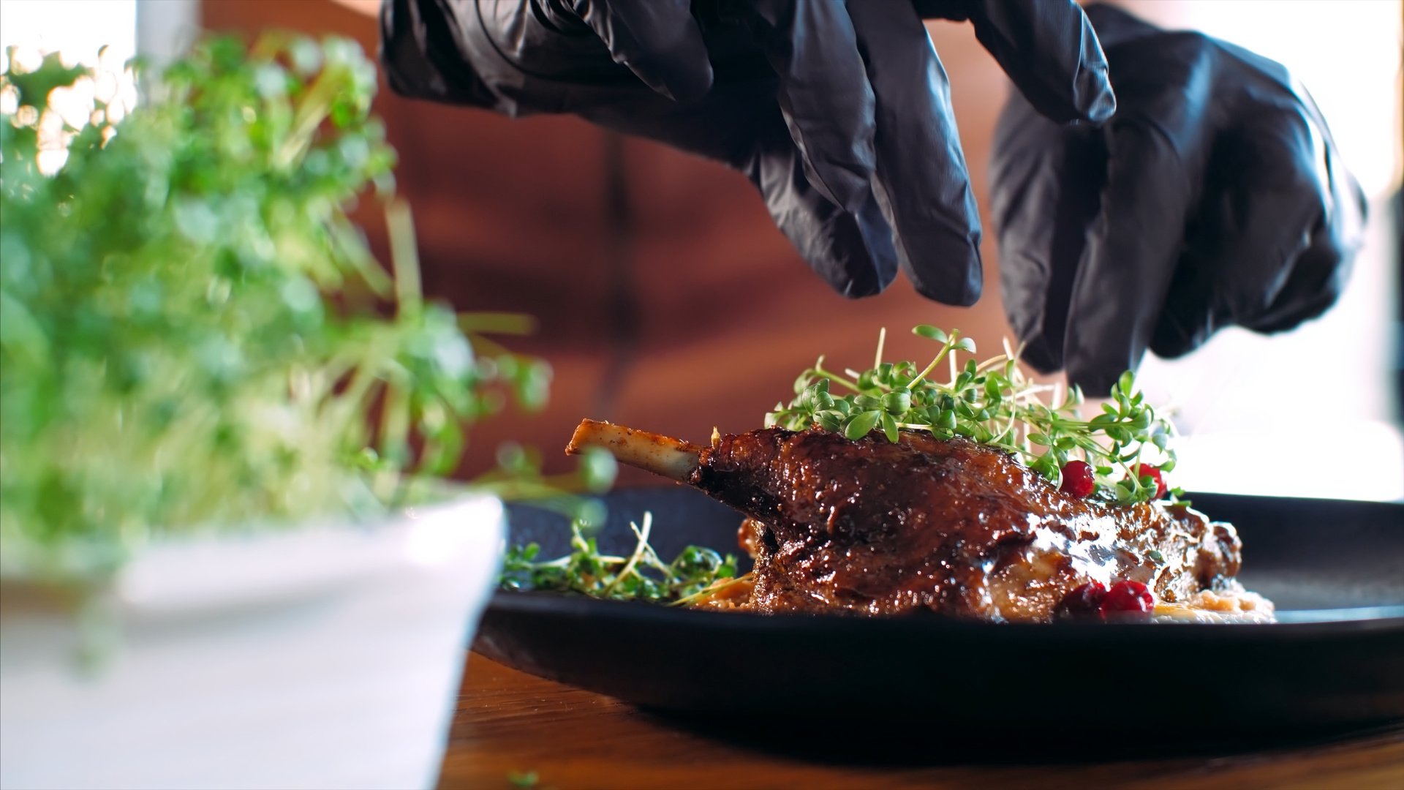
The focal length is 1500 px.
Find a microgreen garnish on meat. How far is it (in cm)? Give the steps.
Pixel: (990, 415)
Endpoints: (796, 378), (1173, 451)
Apparent size = sqrt((1173 - 796)^2 + (451 - 378)^2) = 384 px
Actual size: about 10.0 cm
Distance = focal length * actual size / apparent size = 1500 * 10.0 / 384 = 39.1 cm
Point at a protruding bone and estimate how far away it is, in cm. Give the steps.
Pixel: (638, 448)
Endpoints: (576, 433), (697, 463)
Apparent size = sqrt((697 - 576)^2 + (463 - 433)^2) = 125 px
Actual size: about 3.2 cm
Distance = focal length * actual size / apparent size = 1500 * 3.2 / 125 = 38.4 cm
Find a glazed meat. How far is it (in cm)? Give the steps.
Pixel: (927, 527)
Endpoints: (567, 448), (1236, 573)
Apparent size = sqrt((1236 - 567)^2 + (573 - 448)^2) = 681 px
Actual size: about 16.5 cm
Distance = focal length * actual size / apparent size = 1500 * 16.5 / 681 = 36.3 cm
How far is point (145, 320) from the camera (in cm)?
20.3
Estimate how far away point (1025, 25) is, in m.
0.393
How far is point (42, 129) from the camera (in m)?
0.224
